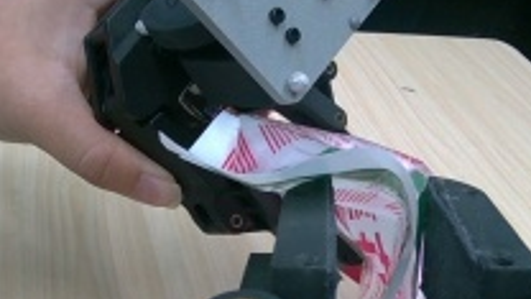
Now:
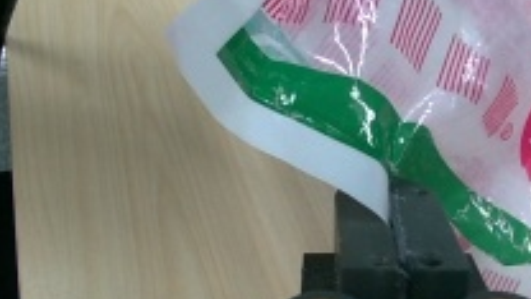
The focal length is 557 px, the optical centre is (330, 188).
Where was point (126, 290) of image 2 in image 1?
out of view
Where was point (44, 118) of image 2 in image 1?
out of view
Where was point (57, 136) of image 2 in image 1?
out of view
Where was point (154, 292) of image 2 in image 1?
out of view
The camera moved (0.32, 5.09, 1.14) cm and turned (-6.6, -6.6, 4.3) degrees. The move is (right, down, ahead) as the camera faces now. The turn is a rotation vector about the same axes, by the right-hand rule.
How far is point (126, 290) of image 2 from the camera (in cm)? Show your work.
Match in image 1: out of view, so can't triangulate
Depth by eye ≈ 23.6 cm
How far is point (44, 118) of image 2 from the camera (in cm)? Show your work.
Match in image 1: out of view, so can't triangulate
Depth by eye ≈ 29.5 cm
